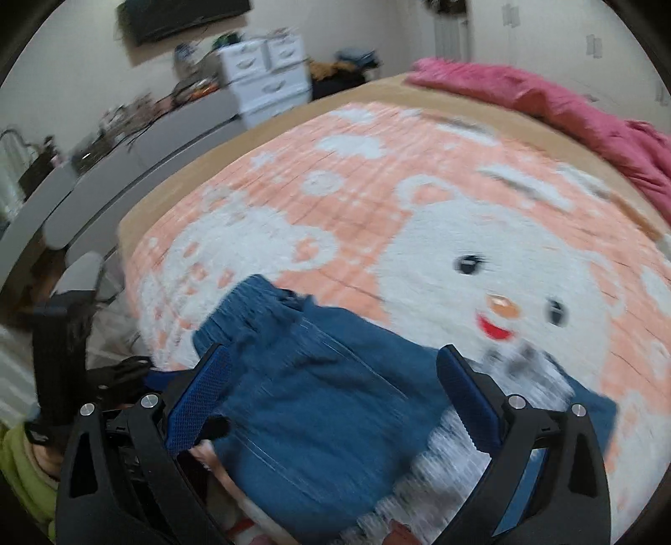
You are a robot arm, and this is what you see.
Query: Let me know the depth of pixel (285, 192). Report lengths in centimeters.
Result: 36.9 centimeters
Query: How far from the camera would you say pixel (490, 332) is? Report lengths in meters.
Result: 0.201 meters
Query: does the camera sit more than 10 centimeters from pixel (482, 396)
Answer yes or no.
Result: no
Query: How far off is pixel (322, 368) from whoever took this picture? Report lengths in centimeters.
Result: 16.8 centimeters
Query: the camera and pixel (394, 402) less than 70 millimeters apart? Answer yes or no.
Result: no
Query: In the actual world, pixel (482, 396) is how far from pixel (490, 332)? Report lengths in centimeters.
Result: 16.2 centimeters
